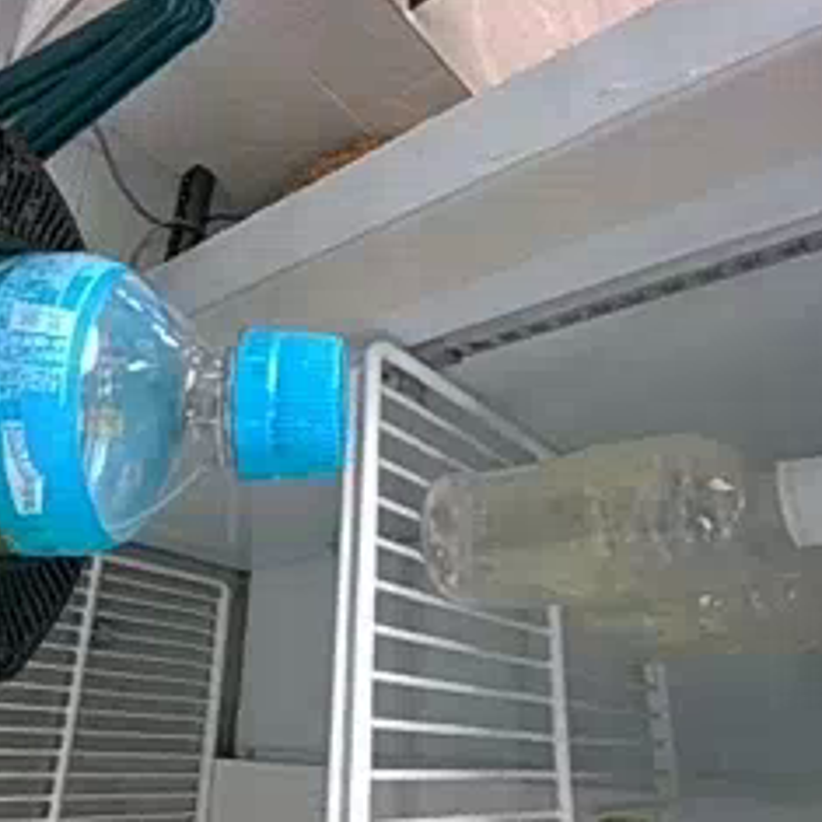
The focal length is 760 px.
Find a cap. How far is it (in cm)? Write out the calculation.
Pixel: (288, 404)
Endpoints: (288, 330), (288, 477)
Size in pixels = 477 − 330 = 147 px
True size ≈ 3.1 cm
Distance = focal length × true size ÷ size in pixels = 760 × 3.1 ÷ 147 = 16.0 cm
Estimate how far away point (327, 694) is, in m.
0.742
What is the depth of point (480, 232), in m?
0.278
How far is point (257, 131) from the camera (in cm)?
121.7
